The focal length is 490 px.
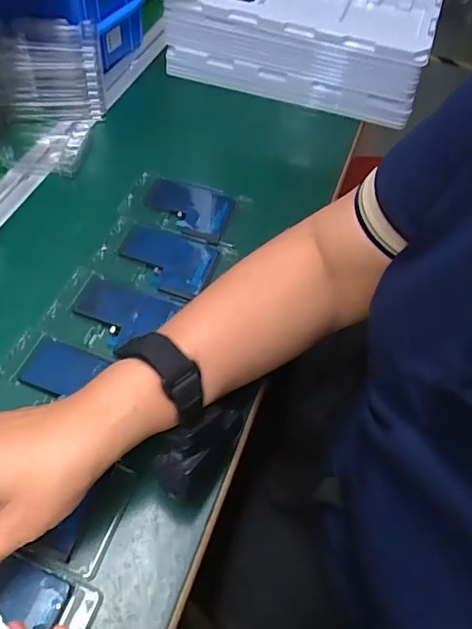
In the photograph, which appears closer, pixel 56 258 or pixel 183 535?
pixel 183 535

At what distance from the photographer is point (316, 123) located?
639 millimetres

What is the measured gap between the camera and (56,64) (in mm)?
528

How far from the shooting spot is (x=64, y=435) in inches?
10.64

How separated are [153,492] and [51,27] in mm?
519

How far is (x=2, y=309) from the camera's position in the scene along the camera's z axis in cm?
43.5

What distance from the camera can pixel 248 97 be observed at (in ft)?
2.109

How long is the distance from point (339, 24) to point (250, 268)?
15.27 inches

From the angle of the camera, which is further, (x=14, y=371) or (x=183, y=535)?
(x=14, y=371)

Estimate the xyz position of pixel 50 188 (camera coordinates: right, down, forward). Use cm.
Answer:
(-20.0, -13.6, 51.6)

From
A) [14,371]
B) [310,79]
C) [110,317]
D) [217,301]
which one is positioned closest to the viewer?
[217,301]

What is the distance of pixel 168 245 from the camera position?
0.477 meters

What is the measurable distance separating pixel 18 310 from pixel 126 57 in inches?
16.44

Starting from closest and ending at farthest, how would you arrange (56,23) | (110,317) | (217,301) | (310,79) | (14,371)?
(217,301) < (14,371) < (110,317) < (56,23) < (310,79)

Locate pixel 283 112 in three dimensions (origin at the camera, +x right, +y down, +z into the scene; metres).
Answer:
(0.062, -0.264, 0.641)

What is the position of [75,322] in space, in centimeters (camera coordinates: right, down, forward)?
(-13.9, 0.7, 41.8)

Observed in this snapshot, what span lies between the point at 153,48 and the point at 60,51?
0.213 m

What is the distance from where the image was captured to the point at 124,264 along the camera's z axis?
459 mm

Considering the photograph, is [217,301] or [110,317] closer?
[217,301]

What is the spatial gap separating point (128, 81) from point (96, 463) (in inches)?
22.39

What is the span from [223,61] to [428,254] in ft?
1.511

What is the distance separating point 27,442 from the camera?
10.46 inches

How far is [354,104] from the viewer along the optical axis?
61.2 cm
